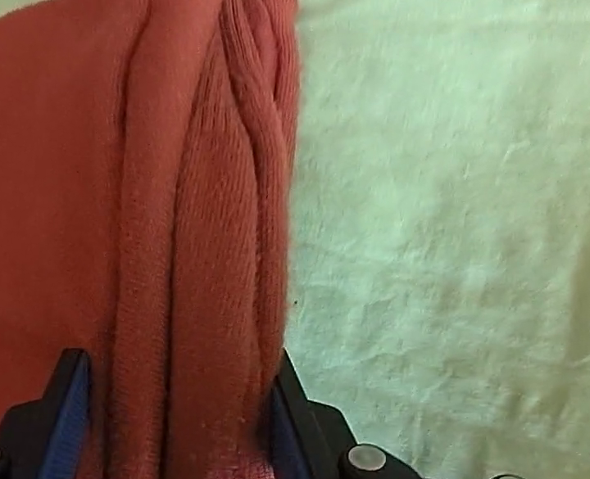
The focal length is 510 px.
Would you say point (233, 475) lies more than 4.2 cm from where the camera is? True or false?
Answer:
True
How far away does point (422, 47) sit from the point where this was shot? In cm, please. Leave out the unit.
Answer:
16.5
Which of the two, point (64, 401) or point (423, 274), is further from the camera?
Answer:
point (423, 274)
How far off is the garment at (93, 201) from whoever took this picture? In cm, please. Leave out the unit.
Answer:
12.4
Quick one: depth of point (474, 288)? In cm, please. Leave out the unit.
Answer:
14.1
For the log: distance between the garment at (93, 201) and point (233, 475)? In cm, please. Leave out the unit.
Answer:
7.8
what is distance of point (301, 472) to the camera
In cm, please. Leave out the unit.
Answer:
8.3
